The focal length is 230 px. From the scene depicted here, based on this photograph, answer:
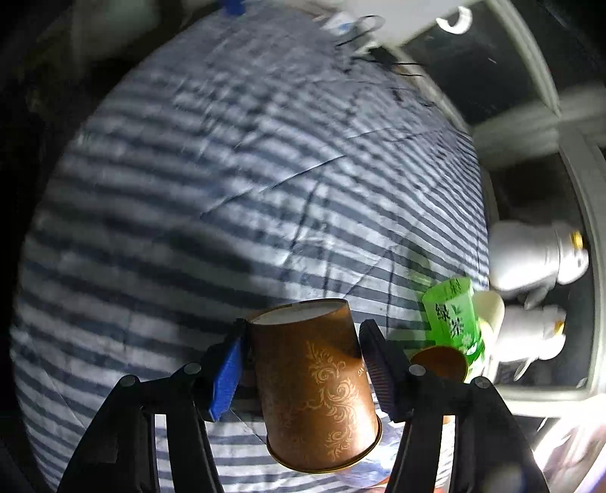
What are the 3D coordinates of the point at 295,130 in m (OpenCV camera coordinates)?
(-0.007, -0.118, 0.186)

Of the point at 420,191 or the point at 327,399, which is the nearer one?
the point at 327,399

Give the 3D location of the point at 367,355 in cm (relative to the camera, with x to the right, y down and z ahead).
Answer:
(3.0, 4.3, 10.0)

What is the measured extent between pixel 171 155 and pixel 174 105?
52mm

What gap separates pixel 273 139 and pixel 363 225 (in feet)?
0.36

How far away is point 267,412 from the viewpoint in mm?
100

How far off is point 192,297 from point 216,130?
12.5 cm

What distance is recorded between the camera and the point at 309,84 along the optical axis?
0.21 meters

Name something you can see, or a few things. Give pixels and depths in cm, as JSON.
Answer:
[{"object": "brown paper cup", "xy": [314, 383], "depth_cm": 9.1}]

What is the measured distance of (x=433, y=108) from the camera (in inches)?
15.44

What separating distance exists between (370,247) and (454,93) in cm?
65.7

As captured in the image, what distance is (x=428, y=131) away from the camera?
0.34 m

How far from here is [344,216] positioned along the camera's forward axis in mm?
200

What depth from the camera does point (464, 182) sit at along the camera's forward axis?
1.269 feet

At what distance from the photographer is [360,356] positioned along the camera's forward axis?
0.11m

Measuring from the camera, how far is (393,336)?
21.4cm

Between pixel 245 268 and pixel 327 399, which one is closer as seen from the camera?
pixel 327 399

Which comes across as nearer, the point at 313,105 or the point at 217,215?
the point at 217,215
